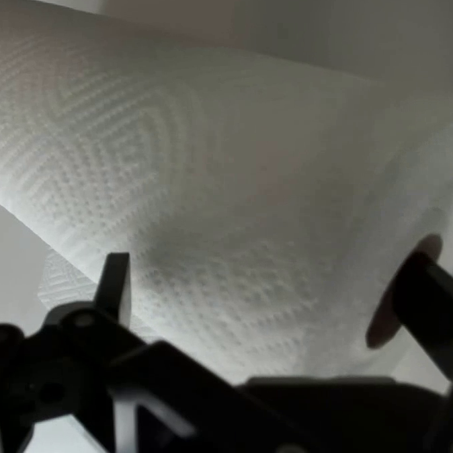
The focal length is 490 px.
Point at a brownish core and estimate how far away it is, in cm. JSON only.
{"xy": [383, 326], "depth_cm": 16.7}
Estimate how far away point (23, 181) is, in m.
0.21
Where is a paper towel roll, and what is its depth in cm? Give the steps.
Position in the image: (157, 137)
Edge pixels: (152, 330), (215, 47)
Size in pixels = √((215 − 152)² + (330 − 47)²) = 290 px
True size ≈ 10.5 cm
Distance = focal length × true size / size in pixels = 490 × 10.5 / 290 = 17.7 cm
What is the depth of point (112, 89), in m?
0.18
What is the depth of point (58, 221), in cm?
20.0
